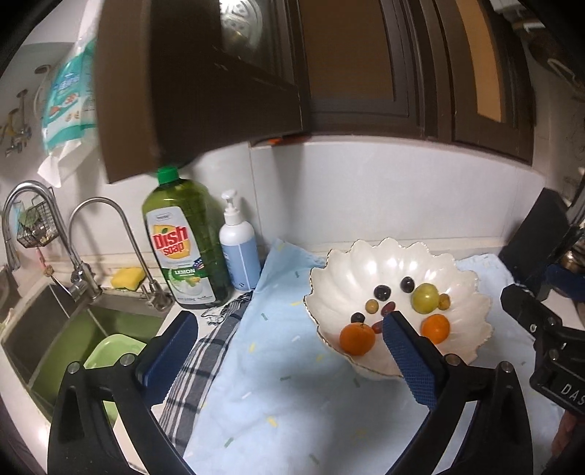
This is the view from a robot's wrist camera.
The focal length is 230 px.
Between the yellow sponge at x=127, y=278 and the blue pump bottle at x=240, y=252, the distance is 34.1 cm.
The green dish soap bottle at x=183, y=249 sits 31.3 cm from the camera.
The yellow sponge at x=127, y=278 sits 44.9 cm from the camera.
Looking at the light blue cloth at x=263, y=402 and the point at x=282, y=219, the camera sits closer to the light blue cloth at x=263, y=402.
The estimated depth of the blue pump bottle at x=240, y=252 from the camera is 35.9 cm.
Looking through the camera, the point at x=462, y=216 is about 37.4 cm away.
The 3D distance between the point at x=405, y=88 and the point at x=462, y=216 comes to 31.9 cm.
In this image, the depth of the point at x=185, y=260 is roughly 32.2 cm.
